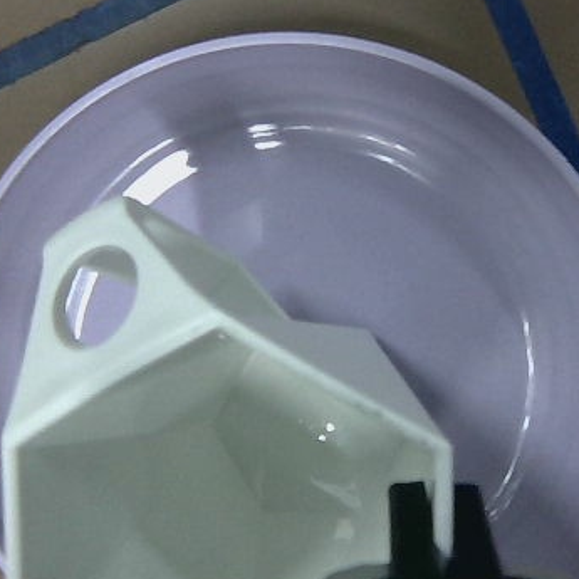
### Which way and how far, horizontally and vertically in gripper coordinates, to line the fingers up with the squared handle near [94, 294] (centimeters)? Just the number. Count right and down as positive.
[-9.7, -3.5]

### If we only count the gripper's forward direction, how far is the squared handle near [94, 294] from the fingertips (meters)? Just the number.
0.073

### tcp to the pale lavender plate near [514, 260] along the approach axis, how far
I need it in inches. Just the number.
2.9

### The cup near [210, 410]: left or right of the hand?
left

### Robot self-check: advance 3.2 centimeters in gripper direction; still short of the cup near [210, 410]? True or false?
True.

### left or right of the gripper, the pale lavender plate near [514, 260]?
right

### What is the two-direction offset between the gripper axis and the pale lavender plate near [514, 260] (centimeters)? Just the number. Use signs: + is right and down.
[2.6, -4.5]

